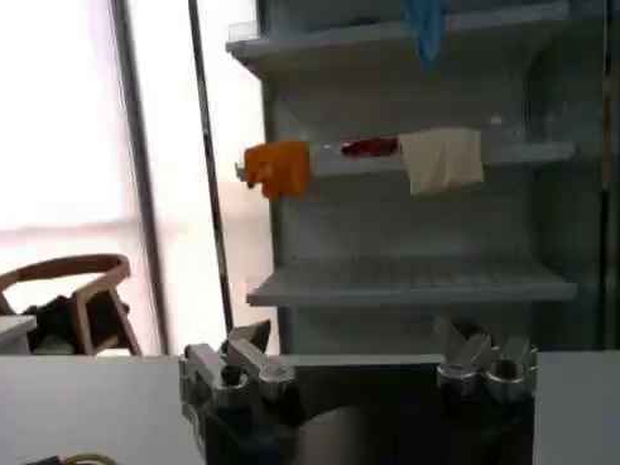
Checking the spot at x=488, y=241 against the spot at x=248, y=173, the one with less depth is the spot at x=248, y=173.
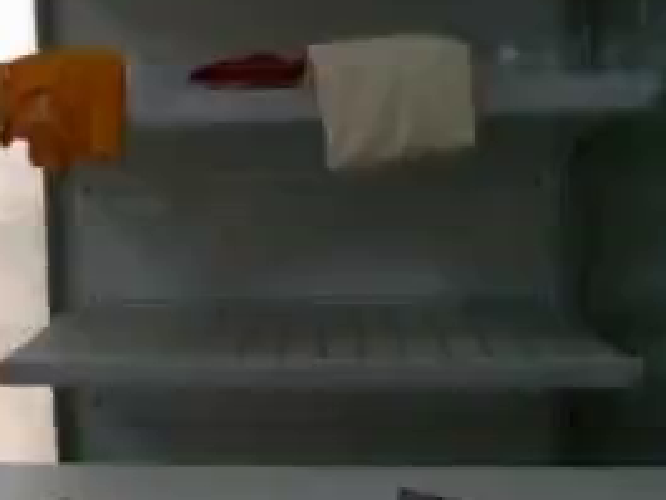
Checking the spot at x=3, y=136 against the spot at x=172, y=287, the one with less depth is the spot at x=3, y=136.
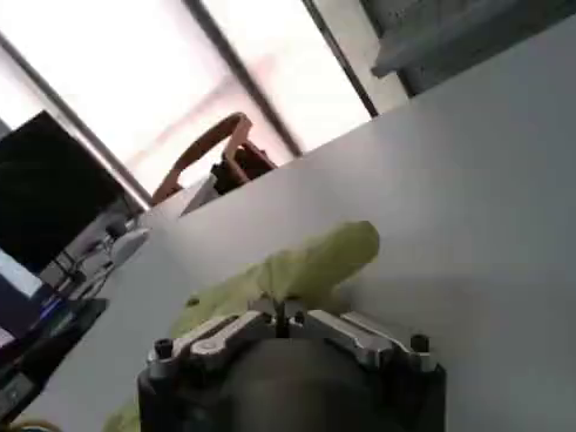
Checking the spot at x=424, y=298 against the spot at x=234, y=47, the one with less depth is the spot at x=424, y=298.
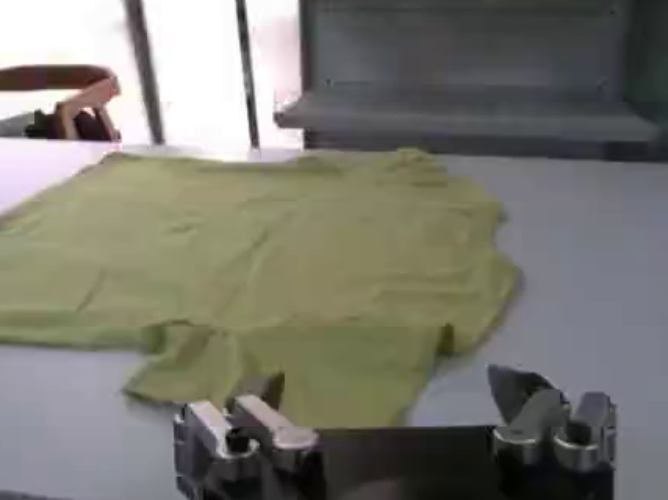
Checking the spot at x=329, y=157 against the spot at x=618, y=433, the one with less depth is the spot at x=618, y=433.
